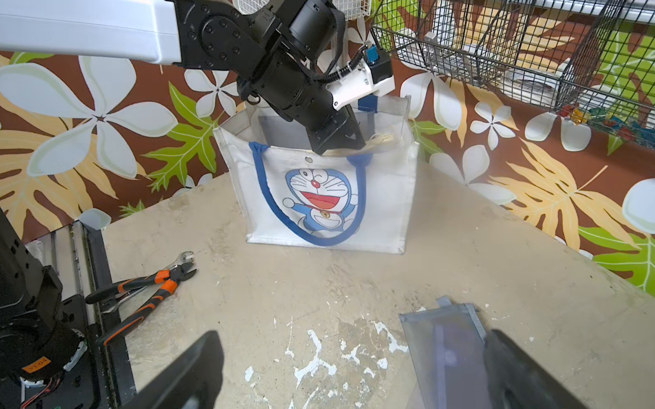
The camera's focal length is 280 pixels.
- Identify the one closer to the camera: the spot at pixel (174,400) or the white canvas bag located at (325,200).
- The spot at pixel (174,400).
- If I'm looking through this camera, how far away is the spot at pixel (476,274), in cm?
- 50.5 cm.
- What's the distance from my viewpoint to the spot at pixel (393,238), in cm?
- 53.8 cm.
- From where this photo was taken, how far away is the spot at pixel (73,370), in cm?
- 44.5 cm.
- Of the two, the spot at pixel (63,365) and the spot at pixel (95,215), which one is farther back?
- The spot at pixel (95,215).
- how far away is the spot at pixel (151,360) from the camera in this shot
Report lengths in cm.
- 45.7 cm.
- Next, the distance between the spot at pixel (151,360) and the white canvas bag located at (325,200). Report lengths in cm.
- 33.9 cm.
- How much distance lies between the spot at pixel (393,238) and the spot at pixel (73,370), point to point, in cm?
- 51.4 cm.
